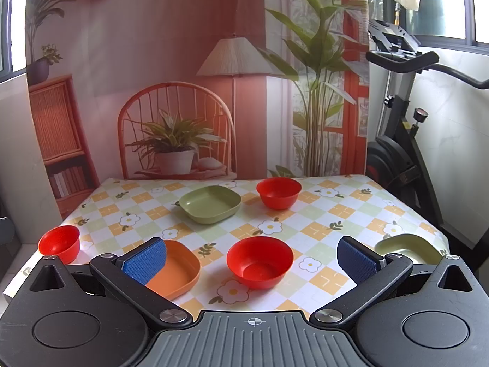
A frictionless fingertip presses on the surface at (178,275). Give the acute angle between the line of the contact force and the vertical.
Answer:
Roughly 3 deg
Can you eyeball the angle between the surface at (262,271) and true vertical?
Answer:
Roughly 84 deg
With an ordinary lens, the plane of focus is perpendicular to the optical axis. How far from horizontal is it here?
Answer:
Roughly 63 deg
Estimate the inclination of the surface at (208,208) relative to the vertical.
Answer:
Roughly 85 deg
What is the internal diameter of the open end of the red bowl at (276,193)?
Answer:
Roughly 10.7 cm
